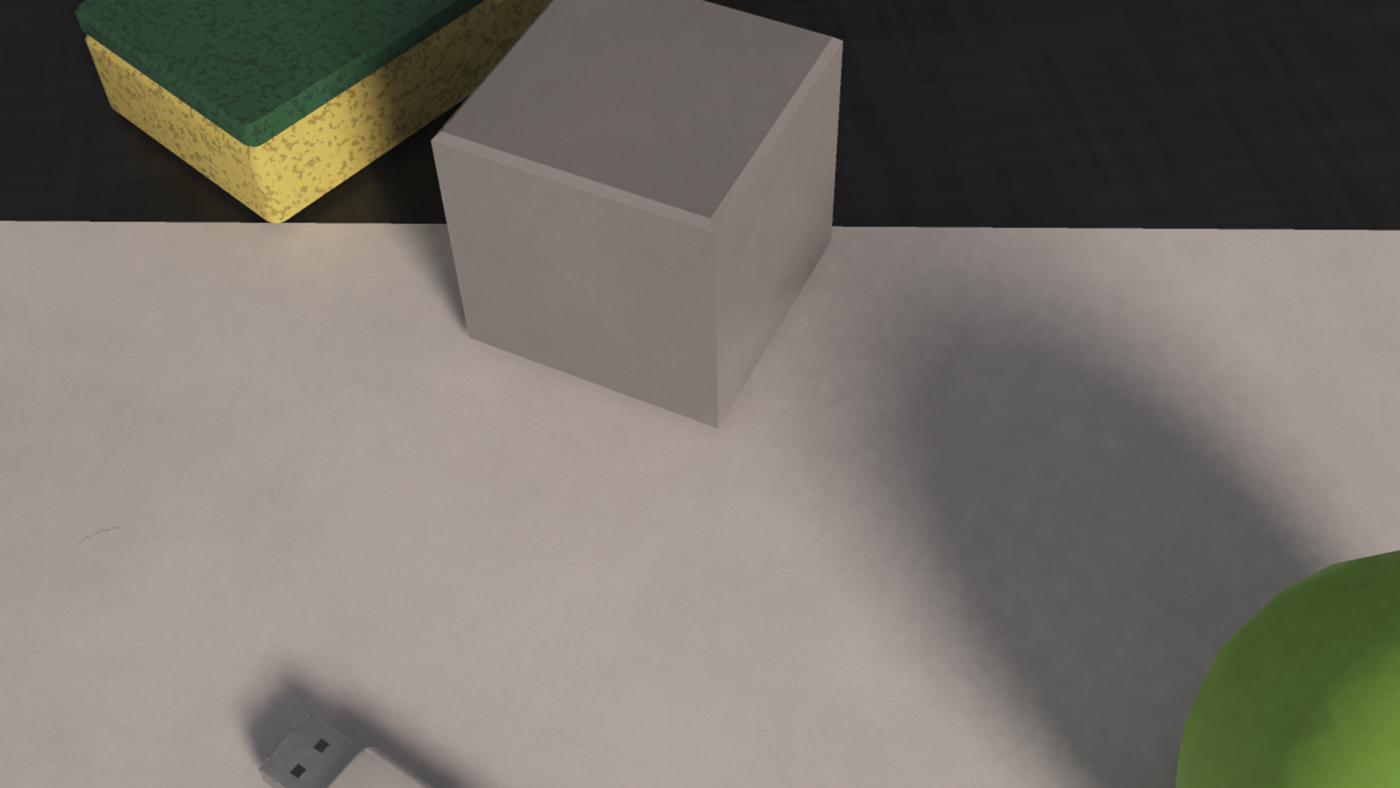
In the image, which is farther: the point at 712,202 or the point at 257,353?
the point at 257,353

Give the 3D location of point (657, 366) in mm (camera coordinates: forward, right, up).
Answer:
(300, -8, 5)

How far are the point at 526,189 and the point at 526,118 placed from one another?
0.51 inches

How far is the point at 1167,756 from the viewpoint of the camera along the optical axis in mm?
263

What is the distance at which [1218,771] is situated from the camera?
0.704ft

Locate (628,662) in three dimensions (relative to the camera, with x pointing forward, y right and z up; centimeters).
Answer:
(27.6, -1.2, -4.5)

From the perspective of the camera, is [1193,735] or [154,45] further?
[154,45]

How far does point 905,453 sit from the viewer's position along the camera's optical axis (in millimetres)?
303

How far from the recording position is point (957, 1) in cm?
38.8

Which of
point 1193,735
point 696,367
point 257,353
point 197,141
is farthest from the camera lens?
point 197,141

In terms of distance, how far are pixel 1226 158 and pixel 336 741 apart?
0.22 m

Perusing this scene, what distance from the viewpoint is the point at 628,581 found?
11.27 inches

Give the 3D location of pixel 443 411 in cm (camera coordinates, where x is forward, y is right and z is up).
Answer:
(31.1, -4.8, -0.3)

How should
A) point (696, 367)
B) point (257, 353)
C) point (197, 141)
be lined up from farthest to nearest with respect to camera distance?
point (197, 141) > point (257, 353) > point (696, 367)

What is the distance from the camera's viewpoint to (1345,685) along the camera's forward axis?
20.4 centimetres

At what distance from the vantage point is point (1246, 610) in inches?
11.02

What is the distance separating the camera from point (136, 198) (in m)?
0.35

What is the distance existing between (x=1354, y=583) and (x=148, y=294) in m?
0.23

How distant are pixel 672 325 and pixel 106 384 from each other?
0.373 ft

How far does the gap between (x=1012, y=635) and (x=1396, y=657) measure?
82 mm

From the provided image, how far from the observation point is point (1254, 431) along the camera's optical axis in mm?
304

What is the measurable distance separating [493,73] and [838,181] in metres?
0.09
